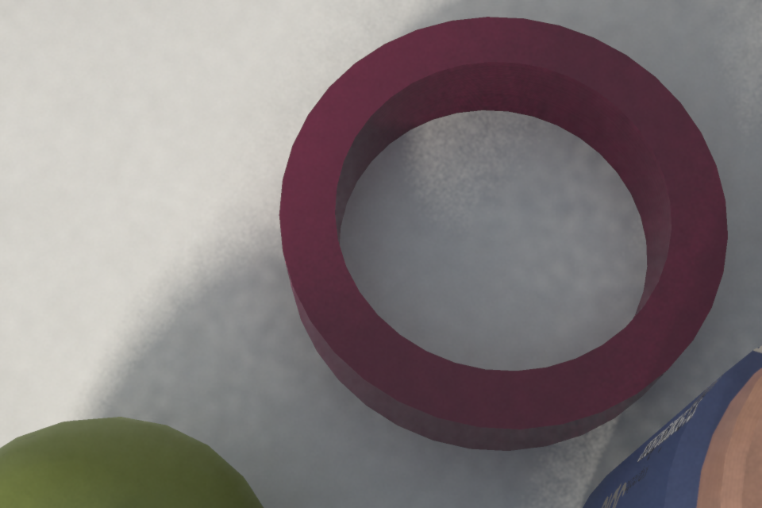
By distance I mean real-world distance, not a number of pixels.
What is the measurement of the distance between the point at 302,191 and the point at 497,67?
57 mm

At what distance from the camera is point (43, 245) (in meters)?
0.267

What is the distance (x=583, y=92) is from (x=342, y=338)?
0.084 metres

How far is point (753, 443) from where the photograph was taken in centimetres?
13.3

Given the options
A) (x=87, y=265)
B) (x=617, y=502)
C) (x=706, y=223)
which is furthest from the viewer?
(x=87, y=265)

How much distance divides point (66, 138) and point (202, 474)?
0.387 ft

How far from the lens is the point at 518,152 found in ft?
0.905

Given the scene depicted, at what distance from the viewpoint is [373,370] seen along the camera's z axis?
0.231 m

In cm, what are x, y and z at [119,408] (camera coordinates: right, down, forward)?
(-6.1, 3.6, 25.2)

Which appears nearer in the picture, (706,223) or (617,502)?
(617,502)

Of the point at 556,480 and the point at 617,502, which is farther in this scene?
the point at 556,480

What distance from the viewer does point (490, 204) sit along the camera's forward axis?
0.888 ft

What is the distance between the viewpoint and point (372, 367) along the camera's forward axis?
23.1cm

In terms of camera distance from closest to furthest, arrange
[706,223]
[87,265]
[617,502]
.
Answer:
[617,502]
[706,223]
[87,265]

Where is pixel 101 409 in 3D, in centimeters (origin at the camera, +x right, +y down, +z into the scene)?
(-6.5, 3.6, 25.2)

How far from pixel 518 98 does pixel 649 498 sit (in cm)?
13.5

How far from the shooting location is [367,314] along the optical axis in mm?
235

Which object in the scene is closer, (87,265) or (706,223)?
(706,223)

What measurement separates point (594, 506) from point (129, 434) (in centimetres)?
9.2

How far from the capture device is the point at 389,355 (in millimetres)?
232

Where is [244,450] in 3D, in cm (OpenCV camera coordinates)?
(-3.1, 4.5, 24.9)

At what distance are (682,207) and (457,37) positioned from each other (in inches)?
2.63

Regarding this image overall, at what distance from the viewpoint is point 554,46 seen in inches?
10.21
